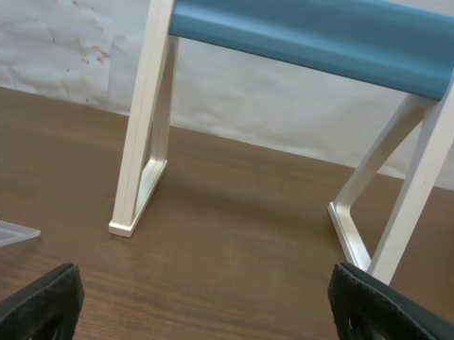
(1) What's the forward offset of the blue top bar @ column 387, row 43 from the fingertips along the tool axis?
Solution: 22.0 centimetres.
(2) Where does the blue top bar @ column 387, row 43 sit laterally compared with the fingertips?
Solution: Right 15.5 centimetres.
